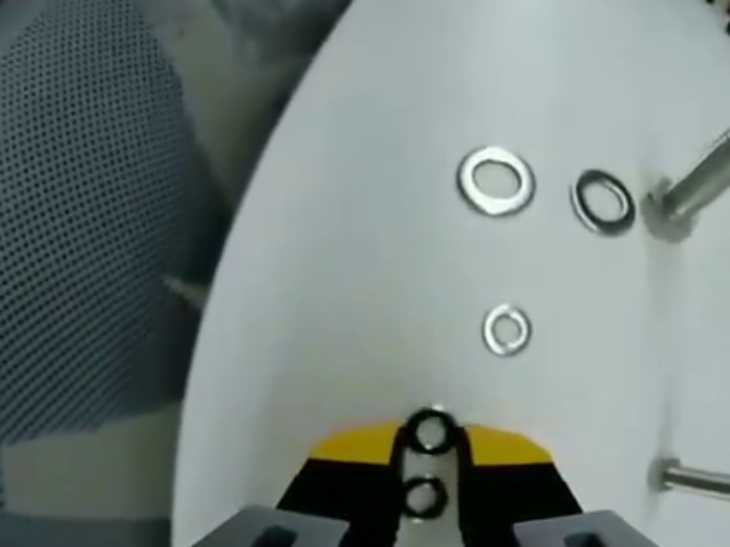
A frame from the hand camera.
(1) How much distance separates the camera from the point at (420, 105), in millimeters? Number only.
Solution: 171
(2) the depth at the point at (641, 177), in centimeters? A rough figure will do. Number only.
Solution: 14
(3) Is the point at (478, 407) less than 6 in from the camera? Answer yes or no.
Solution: Yes
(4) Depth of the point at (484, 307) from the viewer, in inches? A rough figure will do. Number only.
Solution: 5
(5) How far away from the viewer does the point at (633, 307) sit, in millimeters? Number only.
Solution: 125
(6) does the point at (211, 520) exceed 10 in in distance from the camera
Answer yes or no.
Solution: No
